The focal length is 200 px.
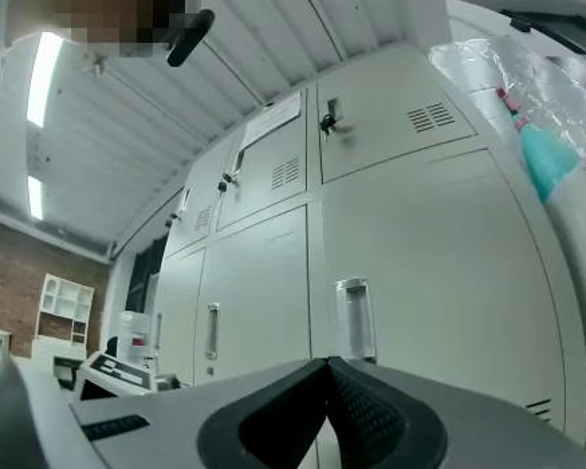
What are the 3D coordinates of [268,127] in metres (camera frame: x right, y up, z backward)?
(-0.075, 0.307, -0.564)

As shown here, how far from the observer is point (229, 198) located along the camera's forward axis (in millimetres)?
517

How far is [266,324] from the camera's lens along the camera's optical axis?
0.296 m

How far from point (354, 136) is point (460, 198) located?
22.6cm

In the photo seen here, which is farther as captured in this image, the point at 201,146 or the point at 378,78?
the point at 201,146

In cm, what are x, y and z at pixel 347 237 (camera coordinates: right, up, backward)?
(7.6, -0.4, -27.4)

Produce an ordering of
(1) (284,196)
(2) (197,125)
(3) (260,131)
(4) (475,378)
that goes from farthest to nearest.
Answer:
(2) (197,125), (3) (260,131), (1) (284,196), (4) (475,378)

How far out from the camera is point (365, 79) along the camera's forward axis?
1.381ft

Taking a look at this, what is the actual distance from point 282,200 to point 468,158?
1.038 ft

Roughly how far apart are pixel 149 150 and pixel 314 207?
239.9cm

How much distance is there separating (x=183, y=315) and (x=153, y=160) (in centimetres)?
229.9

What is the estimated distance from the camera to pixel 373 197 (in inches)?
10.88

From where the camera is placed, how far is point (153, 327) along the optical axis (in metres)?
0.539

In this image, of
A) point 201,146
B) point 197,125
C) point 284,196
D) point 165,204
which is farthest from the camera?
point 165,204

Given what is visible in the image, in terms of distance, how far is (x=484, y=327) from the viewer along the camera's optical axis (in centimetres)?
13.4

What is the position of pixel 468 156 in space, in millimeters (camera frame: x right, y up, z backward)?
(237, 118, -212)

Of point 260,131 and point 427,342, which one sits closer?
point 427,342

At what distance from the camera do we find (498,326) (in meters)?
0.126

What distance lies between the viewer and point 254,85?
1462 mm

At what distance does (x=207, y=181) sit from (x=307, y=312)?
0.580 meters

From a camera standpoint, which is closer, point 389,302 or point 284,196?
point 389,302

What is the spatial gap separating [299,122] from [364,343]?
0.500 m

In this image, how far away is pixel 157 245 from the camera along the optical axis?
3.018m
